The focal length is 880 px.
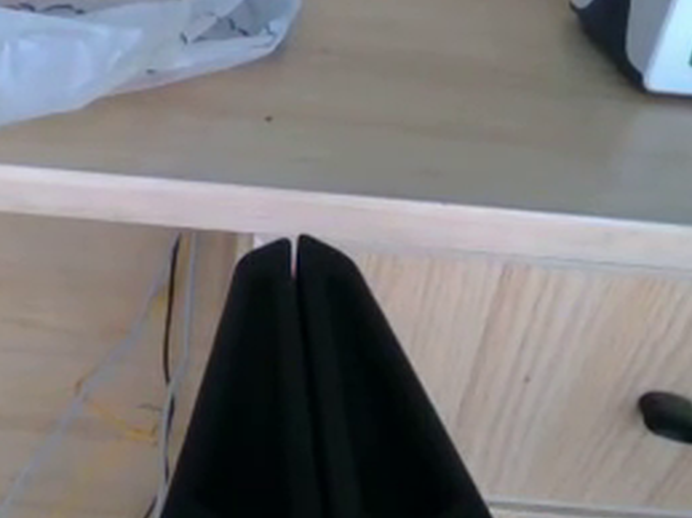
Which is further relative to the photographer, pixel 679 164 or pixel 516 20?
pixel 516 20

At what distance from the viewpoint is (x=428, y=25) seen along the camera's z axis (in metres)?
0.42

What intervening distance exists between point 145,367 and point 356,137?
2.073ft

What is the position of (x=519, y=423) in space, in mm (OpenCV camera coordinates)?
(66, 66, 354)

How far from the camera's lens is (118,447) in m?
0.97

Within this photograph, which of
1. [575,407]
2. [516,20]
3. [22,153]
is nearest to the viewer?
[22,153]

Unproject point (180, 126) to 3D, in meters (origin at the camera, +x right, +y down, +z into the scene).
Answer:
(-0.063, -0.048, 0.320)

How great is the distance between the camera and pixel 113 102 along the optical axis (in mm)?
328

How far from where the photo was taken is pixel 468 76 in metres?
0.38

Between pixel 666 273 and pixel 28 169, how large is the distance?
8.69 inches

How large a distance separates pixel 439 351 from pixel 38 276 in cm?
59.6

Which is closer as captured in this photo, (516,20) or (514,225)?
(514,225)

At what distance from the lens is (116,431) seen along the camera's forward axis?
0.95 meters

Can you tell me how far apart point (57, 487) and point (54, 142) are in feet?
2.66

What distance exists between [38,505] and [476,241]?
892mm

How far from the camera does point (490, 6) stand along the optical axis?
17.74 inches

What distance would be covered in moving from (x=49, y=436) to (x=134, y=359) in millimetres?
164

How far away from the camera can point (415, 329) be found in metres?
0.33

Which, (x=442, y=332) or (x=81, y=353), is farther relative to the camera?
(x=81, y=353)

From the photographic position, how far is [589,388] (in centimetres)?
34.5

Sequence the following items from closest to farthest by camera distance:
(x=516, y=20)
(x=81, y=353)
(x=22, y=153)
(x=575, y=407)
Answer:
(x=22, y=153)
(x=575, y=407)
(x=516, y=20)
(x=81, y=353)

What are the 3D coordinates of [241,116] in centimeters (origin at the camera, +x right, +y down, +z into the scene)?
(-4.2, -5.3, 33.1)

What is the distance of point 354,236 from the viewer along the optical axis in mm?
299
